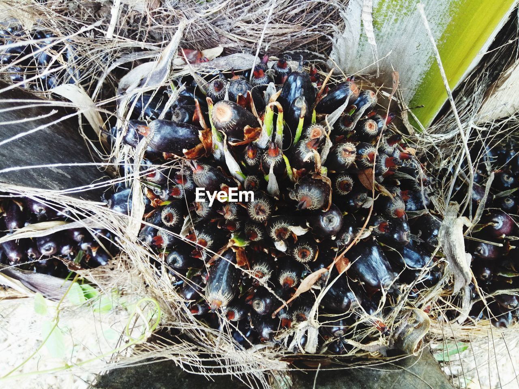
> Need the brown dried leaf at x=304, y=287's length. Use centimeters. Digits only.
6.5
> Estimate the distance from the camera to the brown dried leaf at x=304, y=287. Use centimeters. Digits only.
34.0
